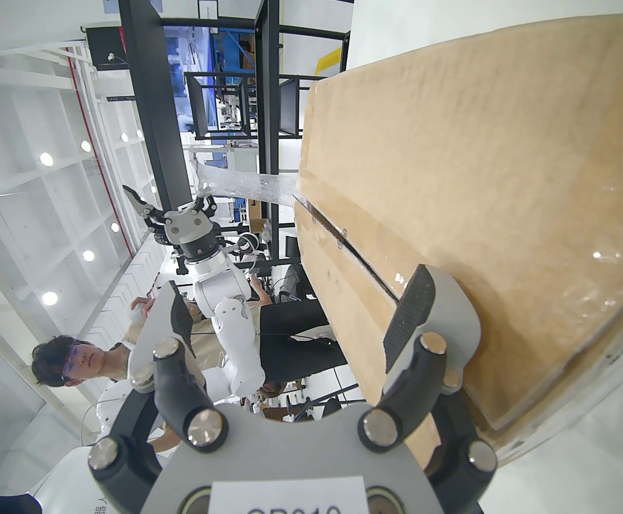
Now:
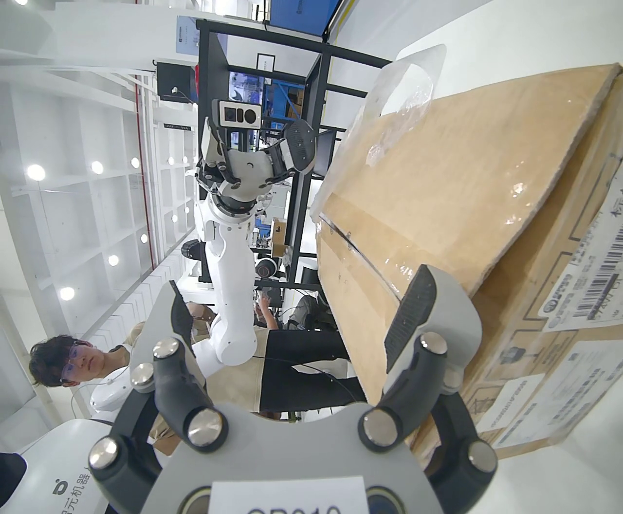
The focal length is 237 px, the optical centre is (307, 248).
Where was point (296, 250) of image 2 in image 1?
[275, 223]
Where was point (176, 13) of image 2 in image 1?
out of view
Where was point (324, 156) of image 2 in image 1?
[289, 110]
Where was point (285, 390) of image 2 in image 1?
[286, 360]
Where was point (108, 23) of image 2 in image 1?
out of view
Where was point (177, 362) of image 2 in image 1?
on the gripper
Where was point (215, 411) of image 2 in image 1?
on the gripper
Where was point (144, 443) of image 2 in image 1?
on the gripper
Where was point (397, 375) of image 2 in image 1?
on the gripper
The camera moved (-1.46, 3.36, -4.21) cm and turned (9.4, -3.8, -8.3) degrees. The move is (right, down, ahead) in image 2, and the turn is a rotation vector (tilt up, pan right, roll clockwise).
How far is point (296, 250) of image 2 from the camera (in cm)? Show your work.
Match in image 1: (275, 223)
Lens distortion: small
Corrected for the turn = (275, 223) rotated by (-9.4, 3.8, 8.3) degrees = (292, 259)
Shift in y = 259 - 250 = 9 px, too small to triangulate
Estimated depth: about 89.9 cm
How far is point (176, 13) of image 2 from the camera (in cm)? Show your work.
Match in image 1: out of view, so can't triangulate
Estimated depth: about 254.0 cm
